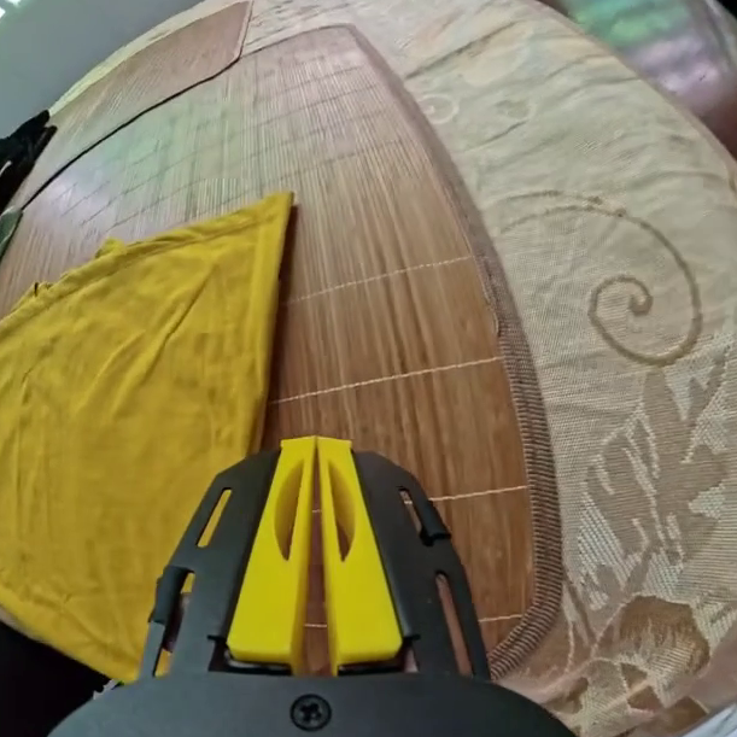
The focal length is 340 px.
**Question:** Give an estimate of the distance between the spot at (245, 703) and the spot at (147, 183). I need it in cm.
**Answer:** approx. 51.9cm

**Question:** Camera-to-spot at (91, 550) range, in cm?
**Answer:** approx. 20.4cm

**Question:** Would the spot at (147, 183) be more than 20cm from the camera in this shot? Answer yes or no.
**Answer:** yes

**Question:** Which is farther out, the spot at (146, 519) or the spot at (60, 303)?
**Answer:** the spot at (60, 303)

**Question:** Range to the spot at (79, 650), in cm?
**Answer:** approx. 16.6cm

**Question:** Is the distance from the camera to the spot at (245, 703) greater than the distance to the spot at (573, 337)? Answer yes or no.
**Answer:** no

